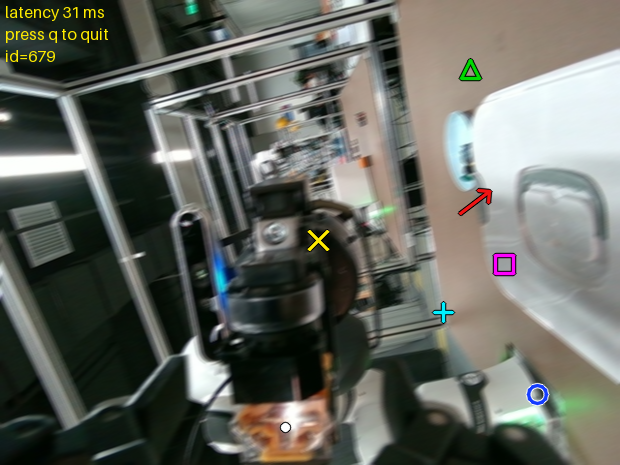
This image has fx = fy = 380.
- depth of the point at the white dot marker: 189 mm
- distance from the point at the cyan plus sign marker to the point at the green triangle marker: 992 mm
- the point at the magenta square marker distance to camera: 431 mm
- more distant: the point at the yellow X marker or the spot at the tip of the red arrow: The spot at the tip of the red arrow
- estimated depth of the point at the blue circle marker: 743 mm
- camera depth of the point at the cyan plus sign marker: 1489 mm
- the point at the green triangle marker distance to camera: 768 mm
